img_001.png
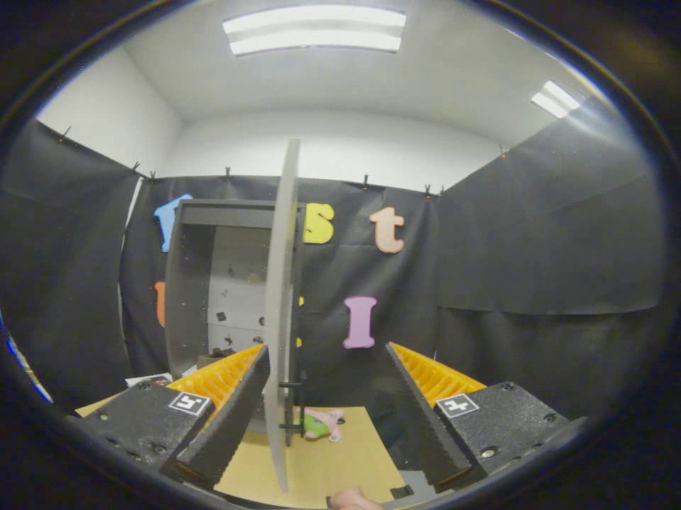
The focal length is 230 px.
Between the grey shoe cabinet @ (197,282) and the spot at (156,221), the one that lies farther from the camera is the spot at (156,221).
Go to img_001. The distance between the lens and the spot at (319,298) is 105.3 centimetres.
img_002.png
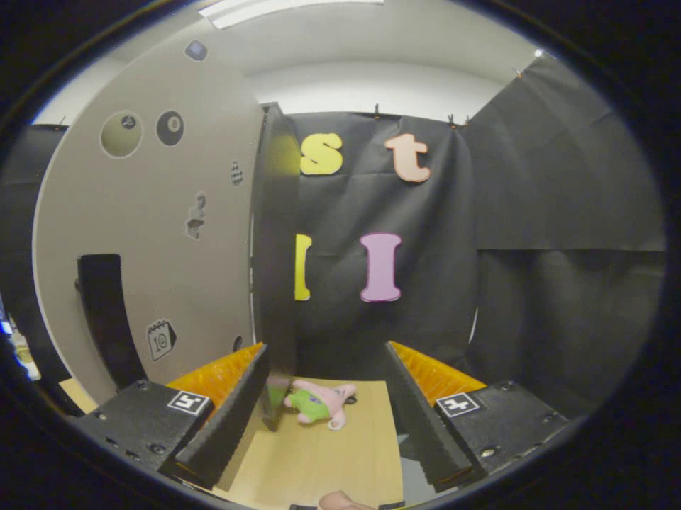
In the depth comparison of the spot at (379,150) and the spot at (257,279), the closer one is the spot at (257,279).
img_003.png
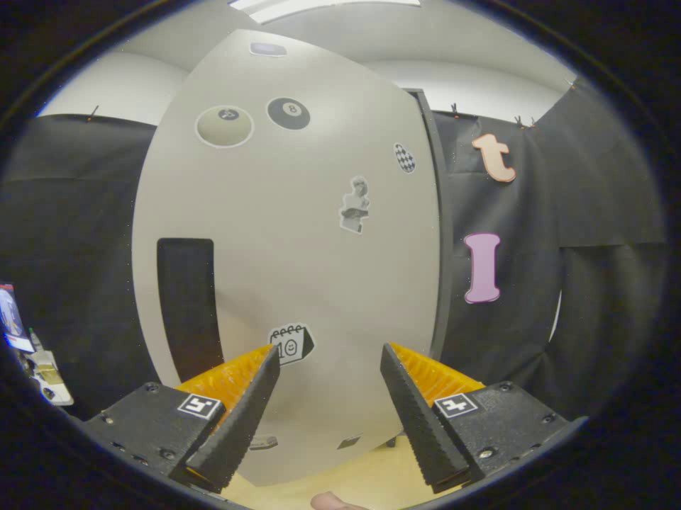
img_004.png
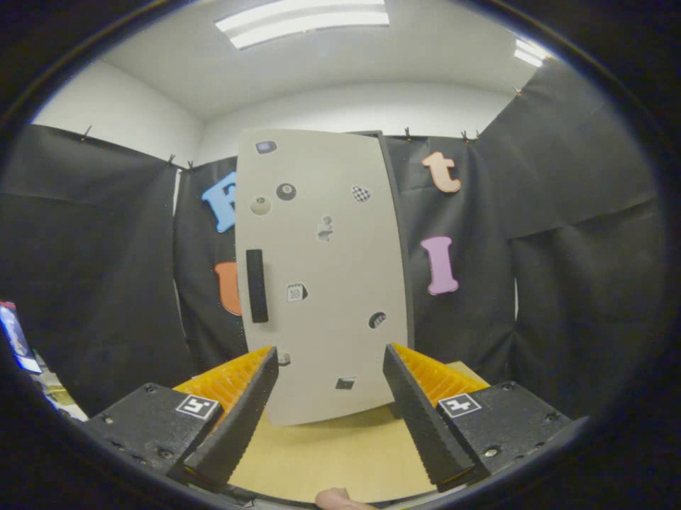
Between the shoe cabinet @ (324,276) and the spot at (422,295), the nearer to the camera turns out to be the shoe cabinet @ (324,276).
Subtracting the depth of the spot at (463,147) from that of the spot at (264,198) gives -62.5 centimetres.
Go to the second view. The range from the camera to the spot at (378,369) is 88.6 centimetres.
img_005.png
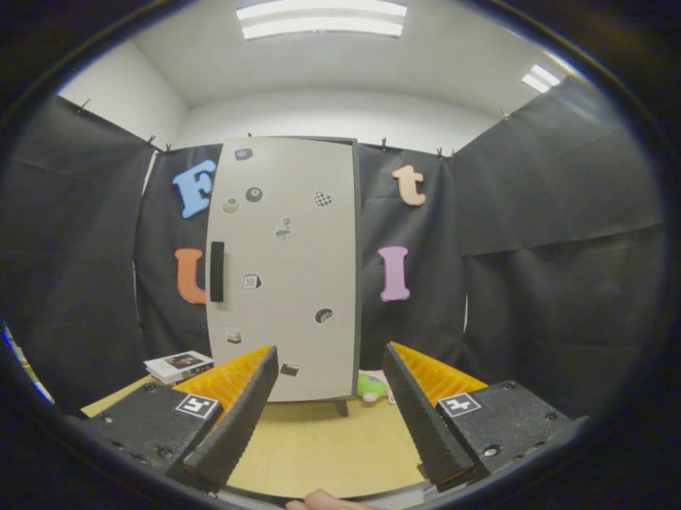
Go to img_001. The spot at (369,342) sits 104.3 centimetres from the camera.
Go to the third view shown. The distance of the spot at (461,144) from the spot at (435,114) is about 21.0 centimetres.
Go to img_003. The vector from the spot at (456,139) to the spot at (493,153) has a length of 17.8 centimetres.
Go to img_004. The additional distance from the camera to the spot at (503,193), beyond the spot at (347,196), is 44.1 centimetres.
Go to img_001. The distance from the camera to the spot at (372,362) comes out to 102.9 centimetres.
